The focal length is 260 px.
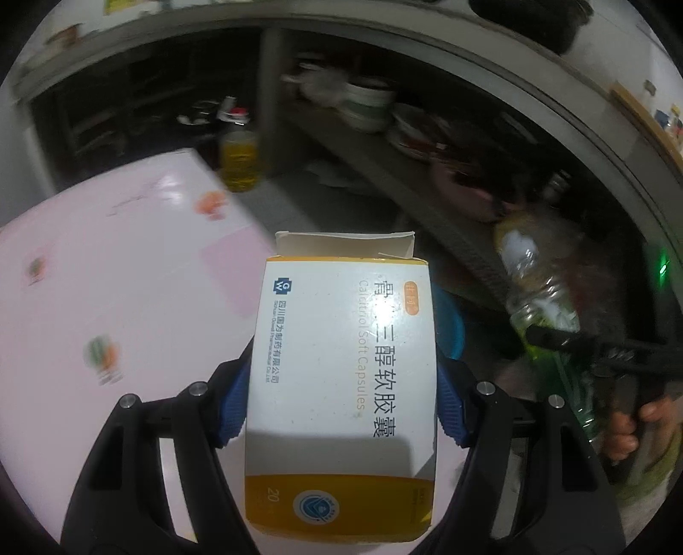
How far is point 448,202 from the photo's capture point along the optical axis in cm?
58.7

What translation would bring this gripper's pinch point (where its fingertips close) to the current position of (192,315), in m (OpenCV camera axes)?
(-0.136, 0.005, 0.076)

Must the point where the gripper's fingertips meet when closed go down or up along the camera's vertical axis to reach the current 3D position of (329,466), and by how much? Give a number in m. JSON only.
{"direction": "down", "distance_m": 0.029}

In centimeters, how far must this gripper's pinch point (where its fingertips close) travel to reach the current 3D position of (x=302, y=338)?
4.4

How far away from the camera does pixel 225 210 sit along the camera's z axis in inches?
11.33

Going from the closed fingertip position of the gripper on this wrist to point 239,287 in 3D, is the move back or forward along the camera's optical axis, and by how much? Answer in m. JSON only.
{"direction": "forward", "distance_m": 0.103}

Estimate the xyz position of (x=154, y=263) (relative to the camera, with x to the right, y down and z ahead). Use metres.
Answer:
(-0.200, -0.008, 0.225)

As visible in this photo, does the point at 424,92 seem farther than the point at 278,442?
Yes

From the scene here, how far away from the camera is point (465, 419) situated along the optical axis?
0.06 meters

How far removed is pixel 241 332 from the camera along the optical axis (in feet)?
0.69

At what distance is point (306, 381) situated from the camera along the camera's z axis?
0.08 meters

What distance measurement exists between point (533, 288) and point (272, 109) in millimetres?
997

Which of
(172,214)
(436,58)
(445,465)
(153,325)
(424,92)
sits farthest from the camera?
(424,92)

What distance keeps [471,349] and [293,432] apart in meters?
0.85

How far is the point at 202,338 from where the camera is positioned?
196mm

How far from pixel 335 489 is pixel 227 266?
0.743ft

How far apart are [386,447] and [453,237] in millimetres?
548

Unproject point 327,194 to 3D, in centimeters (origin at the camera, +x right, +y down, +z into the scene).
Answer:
(-6.7, -32.5, 108.1)

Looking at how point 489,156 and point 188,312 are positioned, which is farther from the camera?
point 489,156

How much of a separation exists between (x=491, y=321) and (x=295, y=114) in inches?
38.43

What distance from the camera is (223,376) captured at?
0.262 feet

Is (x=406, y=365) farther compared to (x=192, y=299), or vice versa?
(x=192, y=299)

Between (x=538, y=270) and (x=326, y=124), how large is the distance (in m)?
0.71

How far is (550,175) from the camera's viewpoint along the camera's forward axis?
1.870ft

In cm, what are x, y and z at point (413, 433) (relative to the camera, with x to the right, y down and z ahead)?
(2.4, 5.5, 7.4)

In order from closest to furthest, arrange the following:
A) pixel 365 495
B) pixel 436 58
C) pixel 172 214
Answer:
pixel 365 495 → pixel 172 214 → pixel 436 58

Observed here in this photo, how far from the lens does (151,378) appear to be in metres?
0.16
